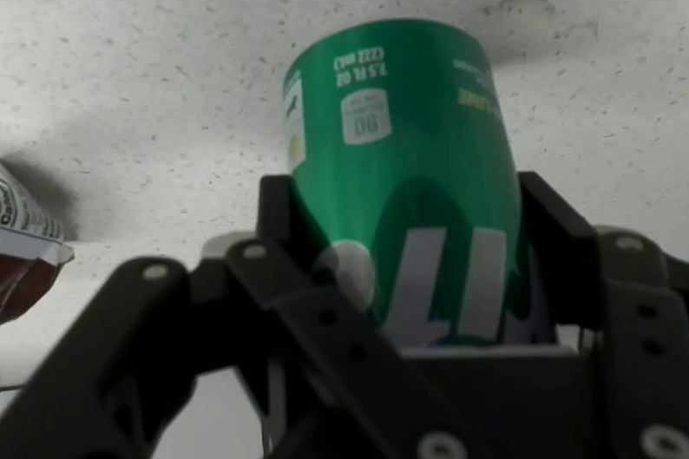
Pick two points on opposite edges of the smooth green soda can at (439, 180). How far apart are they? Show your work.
Physical size ≈ 4.8 cm
Edges: (307, 213), (513, 162)
Size in the image = sqrt((513 - 307)^2 + (213 - 162)^2) = 212 px
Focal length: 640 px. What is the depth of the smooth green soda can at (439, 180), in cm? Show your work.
Distance from the camera = focal length * physical size / size in the image = 640 * 4.8 / 212 = 14.5 cm
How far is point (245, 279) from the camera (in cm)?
11.4
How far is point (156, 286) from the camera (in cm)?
11.1
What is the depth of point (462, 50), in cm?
15.3
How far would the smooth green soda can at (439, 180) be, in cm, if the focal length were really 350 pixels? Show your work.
Distance from the camera = focal length * physical size / size in the image = 350 * 4.8 / 212 = 7.9 cm
